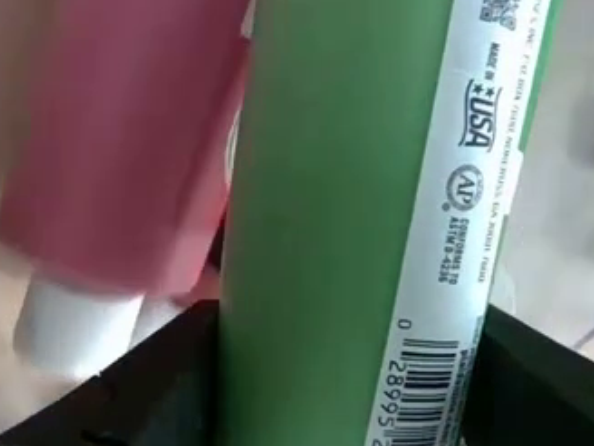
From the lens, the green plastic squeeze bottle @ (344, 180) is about 77 mm away.
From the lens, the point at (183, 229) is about 132 mm away.
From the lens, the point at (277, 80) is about 82 mm away.
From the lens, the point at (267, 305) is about 83 mm away.
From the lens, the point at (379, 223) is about 77 mm away.
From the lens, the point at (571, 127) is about 2183 mm away.
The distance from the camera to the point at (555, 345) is 83 mm.
